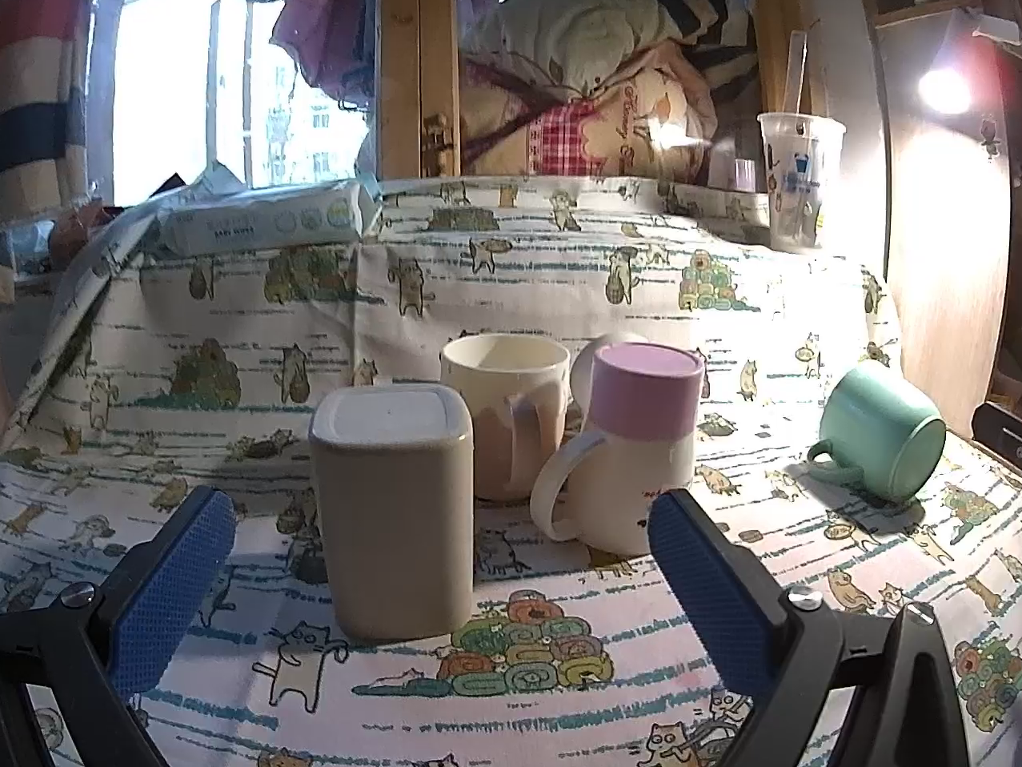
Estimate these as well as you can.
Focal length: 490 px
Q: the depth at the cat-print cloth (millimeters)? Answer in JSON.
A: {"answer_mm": 151}
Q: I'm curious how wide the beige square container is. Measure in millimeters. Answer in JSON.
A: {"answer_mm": 61}
